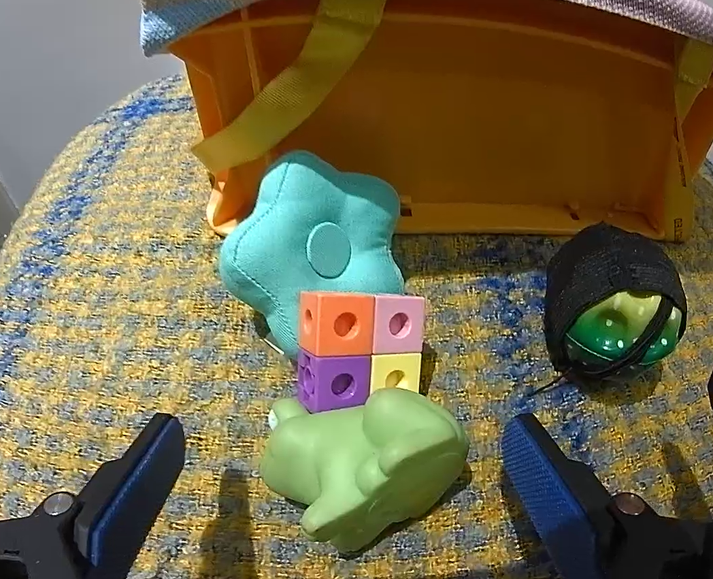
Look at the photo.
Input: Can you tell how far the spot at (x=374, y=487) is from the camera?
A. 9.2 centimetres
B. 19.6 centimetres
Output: A
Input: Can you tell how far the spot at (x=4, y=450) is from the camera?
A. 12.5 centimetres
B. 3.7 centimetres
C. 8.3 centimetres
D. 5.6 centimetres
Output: A
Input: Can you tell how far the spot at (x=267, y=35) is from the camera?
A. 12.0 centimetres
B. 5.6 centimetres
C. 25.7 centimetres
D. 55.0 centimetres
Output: A
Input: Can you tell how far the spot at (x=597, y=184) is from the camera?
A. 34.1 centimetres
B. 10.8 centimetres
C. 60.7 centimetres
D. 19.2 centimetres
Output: D
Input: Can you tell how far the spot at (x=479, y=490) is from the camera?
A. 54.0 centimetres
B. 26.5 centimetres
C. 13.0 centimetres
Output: C
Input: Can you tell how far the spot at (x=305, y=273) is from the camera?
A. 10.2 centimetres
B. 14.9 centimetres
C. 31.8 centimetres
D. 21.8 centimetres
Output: B
